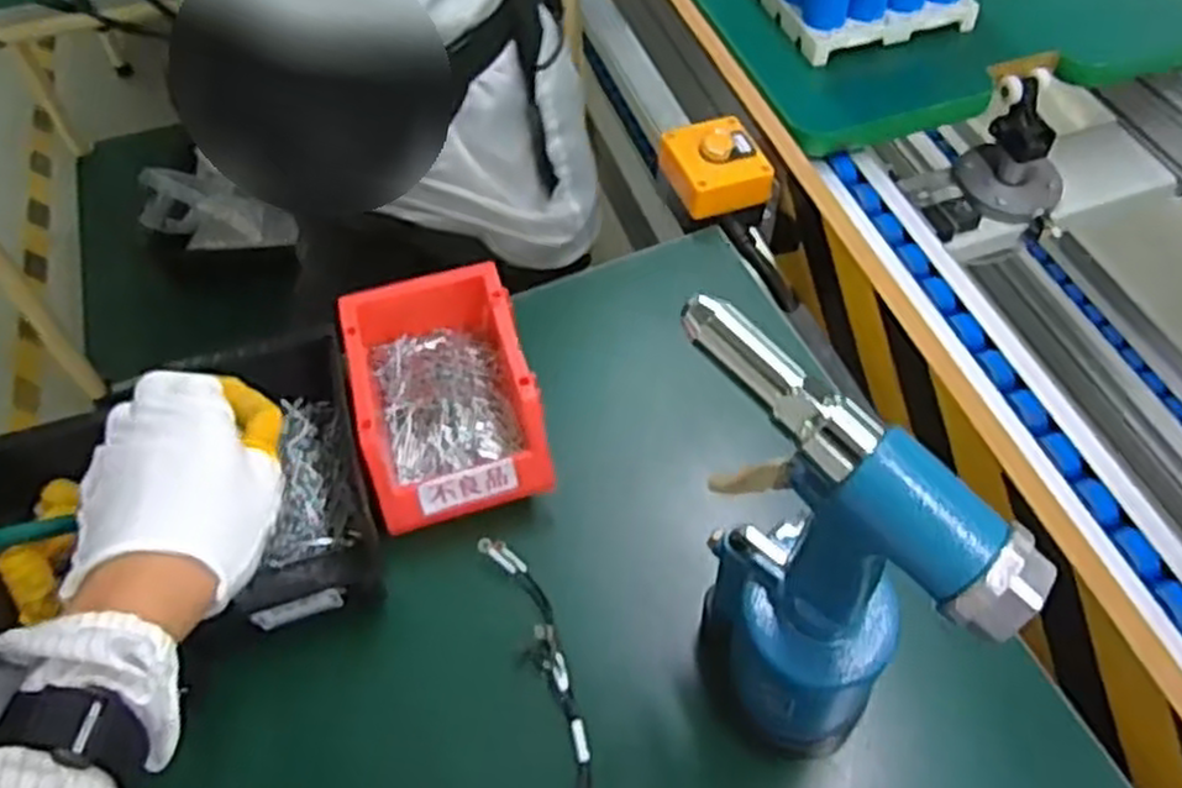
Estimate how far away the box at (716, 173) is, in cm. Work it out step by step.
Endpoints: (658, 174), (775, 174)
Actual size ≈ 10.0 cm
Apparent size = 775 - 658 = 117 px
Focal length ≈ 920 px
Distance = focal length · actual size / apparent size = 920 · 10.0 / 117 = 78.6 cm
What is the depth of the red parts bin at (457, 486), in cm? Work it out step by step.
Endpoints: (414, 279), (472, 515)
Actual size ≈ 16.3 cm
Apparent size = √((472 - 414)² + (515 - 279)²) = 243 px
Distance = focal length · actual size / apparent size = 920 · 16.3 / 243 = 61.7 cm
